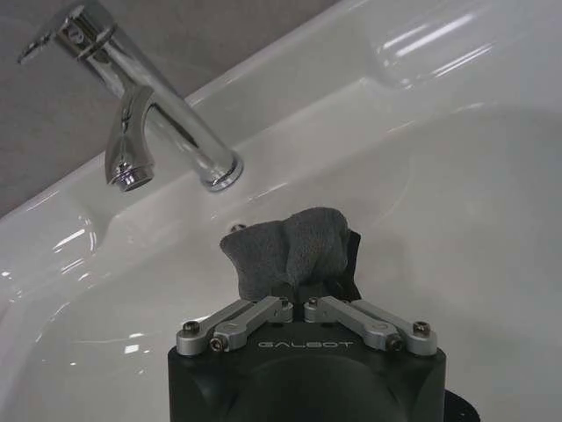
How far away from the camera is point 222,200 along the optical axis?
0.341 m

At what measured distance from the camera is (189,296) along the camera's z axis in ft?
1.188

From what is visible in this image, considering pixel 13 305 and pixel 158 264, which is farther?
pixel 13 305

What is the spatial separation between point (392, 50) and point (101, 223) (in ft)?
1.216

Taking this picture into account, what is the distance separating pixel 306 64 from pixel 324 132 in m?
0.068

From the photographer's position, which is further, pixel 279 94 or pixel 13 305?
pixel 13 305

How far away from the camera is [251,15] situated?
1.044 feet

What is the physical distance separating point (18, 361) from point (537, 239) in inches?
20.13

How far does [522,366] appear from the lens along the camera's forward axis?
9.50 inches

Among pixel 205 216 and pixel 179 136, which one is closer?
pixel 179 136

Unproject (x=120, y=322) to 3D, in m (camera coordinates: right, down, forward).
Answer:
(-0.172, 0.119, 0.374)

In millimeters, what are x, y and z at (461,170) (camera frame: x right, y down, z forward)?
(148, -35, 274)

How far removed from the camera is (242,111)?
352 mm

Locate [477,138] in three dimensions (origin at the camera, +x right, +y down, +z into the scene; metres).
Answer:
(0.156, -0.058, 0.264)

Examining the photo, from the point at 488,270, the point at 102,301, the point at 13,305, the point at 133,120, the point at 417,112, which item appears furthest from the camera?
the point at 13,305

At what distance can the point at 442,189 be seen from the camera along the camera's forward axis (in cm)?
28.2

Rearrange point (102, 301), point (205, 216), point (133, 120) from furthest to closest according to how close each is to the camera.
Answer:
point (102, 301) → point (205, 216) → point (133, 120)

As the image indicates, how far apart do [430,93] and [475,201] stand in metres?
0.098

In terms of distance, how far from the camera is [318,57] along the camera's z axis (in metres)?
0.325

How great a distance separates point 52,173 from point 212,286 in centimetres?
24.4

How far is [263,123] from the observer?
1.184ft

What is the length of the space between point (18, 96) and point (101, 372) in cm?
30.1

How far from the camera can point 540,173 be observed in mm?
243
